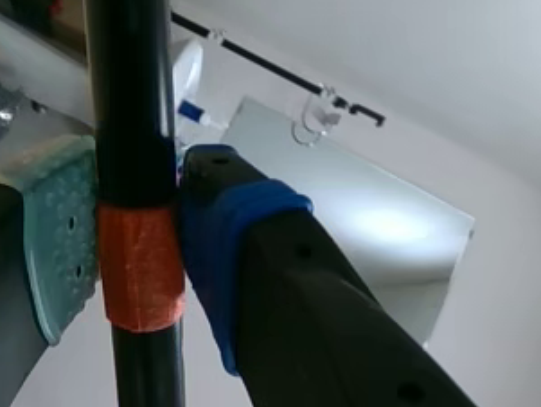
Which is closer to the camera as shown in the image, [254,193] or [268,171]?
[254,193]

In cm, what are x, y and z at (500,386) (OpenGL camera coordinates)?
(73.6, -58.5, -239.0)

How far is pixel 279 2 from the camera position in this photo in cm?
213.3

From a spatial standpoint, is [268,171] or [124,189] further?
[268,171]

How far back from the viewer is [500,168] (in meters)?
2.517

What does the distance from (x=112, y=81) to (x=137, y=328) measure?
4.1 cm

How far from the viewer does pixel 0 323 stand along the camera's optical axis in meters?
0.085

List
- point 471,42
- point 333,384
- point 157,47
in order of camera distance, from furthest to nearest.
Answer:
point 471,42 → point 157,47 → point 333,384

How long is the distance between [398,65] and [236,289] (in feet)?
7.156

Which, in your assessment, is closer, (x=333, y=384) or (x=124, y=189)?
(x=333, y=384)

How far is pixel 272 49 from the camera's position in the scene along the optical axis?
7.785ft

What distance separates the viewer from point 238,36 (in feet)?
7.732

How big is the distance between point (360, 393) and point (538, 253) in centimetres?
259.8

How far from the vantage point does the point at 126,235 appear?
0.105 metres

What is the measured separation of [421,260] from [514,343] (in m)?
0.401

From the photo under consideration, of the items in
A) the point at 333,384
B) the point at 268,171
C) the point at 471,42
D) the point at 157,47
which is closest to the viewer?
the point at 333,384

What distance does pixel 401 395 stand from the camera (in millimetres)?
65

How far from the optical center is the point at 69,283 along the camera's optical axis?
0.340ft

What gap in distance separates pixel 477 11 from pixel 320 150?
0.771m

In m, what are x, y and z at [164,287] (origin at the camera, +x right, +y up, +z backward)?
(-0.017, -0.013, -0.110)

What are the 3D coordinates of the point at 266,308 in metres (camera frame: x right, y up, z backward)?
(-0.001, -0.012, -0.085)

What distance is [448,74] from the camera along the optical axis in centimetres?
212.4

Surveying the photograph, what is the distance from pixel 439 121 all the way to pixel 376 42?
42.5 cm
